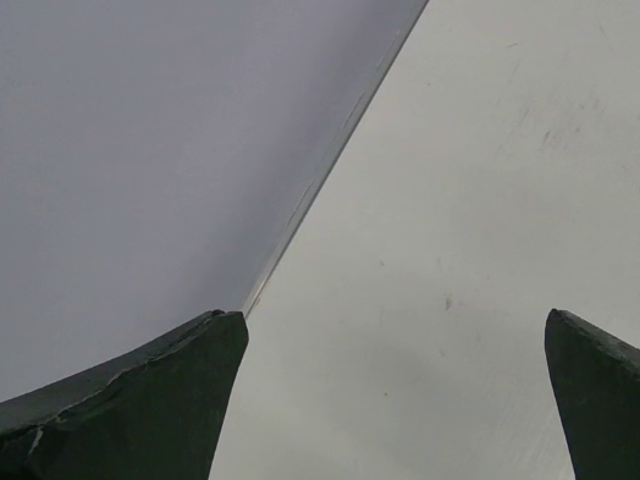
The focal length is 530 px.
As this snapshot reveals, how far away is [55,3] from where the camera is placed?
374 mm

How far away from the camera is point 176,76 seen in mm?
432

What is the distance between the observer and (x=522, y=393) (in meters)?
0.35

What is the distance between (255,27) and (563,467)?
410mm

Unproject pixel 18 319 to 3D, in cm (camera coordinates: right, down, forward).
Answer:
(-22.0, 5.9, 42.3)

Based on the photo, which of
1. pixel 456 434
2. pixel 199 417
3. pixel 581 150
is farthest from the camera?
pixel 581 150

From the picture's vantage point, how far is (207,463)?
0.13 metres

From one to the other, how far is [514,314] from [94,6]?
1.192 ft

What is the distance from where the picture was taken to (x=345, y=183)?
0.49 meters

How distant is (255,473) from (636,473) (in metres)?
0.39

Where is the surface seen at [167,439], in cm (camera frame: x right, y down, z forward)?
(-3.0, 4.0, 10.9)

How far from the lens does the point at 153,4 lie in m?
0.40

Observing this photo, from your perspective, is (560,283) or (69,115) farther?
(69,115)

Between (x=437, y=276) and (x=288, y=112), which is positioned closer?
(x=437, y=276)

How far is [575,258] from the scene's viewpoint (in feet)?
1.21

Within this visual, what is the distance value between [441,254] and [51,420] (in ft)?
1.21

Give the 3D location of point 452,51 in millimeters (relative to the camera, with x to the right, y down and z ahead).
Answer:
(125, -176, 489)

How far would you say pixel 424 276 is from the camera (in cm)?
42.1

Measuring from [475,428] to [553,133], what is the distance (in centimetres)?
24.0

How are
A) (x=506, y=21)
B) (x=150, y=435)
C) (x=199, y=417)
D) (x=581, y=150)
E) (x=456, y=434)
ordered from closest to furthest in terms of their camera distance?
(x=150, y=435)
(x=199, y=417)
(x=456, y=434)
(x=581, y=150)
(x=506, y=21)

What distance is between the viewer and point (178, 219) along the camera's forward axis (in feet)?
1.54

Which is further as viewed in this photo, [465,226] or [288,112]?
[288,112]

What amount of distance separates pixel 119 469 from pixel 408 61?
18.99 inches
